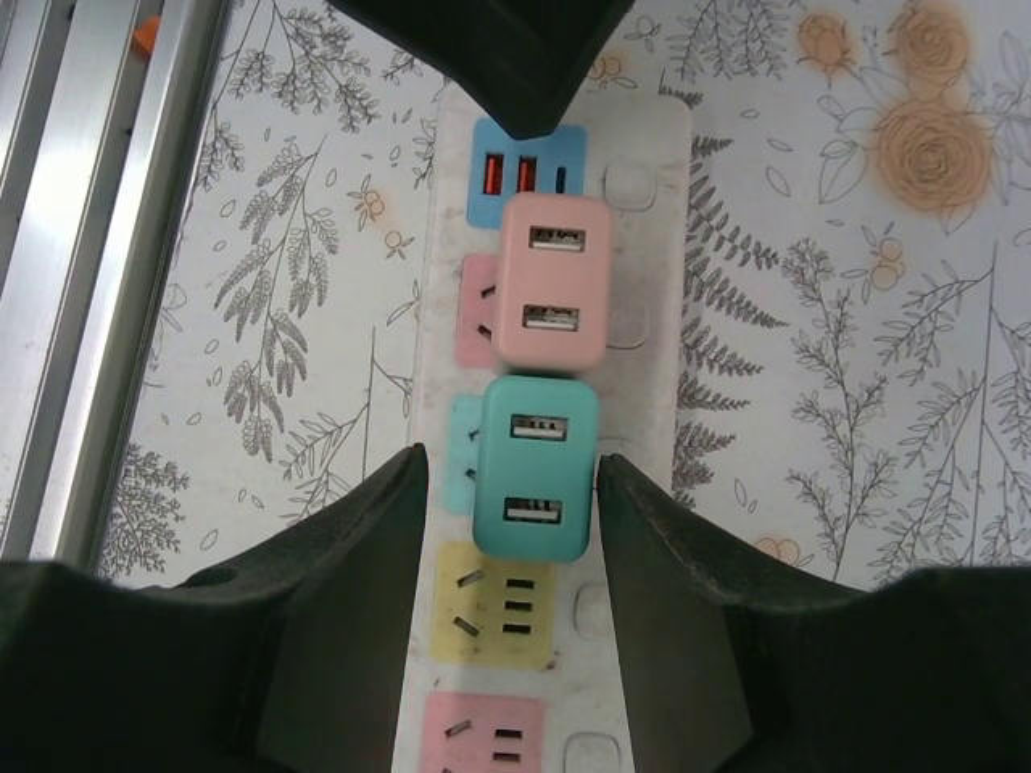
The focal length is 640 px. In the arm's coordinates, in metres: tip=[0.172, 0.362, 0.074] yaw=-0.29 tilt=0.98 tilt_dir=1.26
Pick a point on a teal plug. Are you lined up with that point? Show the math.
Teal plug: at (537, 467)
Going straight down, the gripper lands at: (511, 465)
Gap right in the picture ≈ 0.005 m
Gap up in the picture ≈ 0.000 m
Picture right, in the arm's axes = (cos(yaw), sin(yaw)) = (cos(-0.29), sin(-0.29)) = (0.958, -0.286)
Picture up, in the arm's axes = (-sin(yaw), cos(yaw)) = (0.286, 0.958)
Move = gap right × picture right + gap up × picture up = 0.005 × (0.958, -0.286) + 0.000 × (0.286, 0.958) = (0.005, -0.001) m
Target = tip + move = (0.172, 0.362) + (0.005, -0.001) = (0.177, 0.361) m
Distance to move = √(0.005² + (-0.001)²) = 0.005 m
Lined up (within 0.02 m)? 0.005 < 0.02, so yes
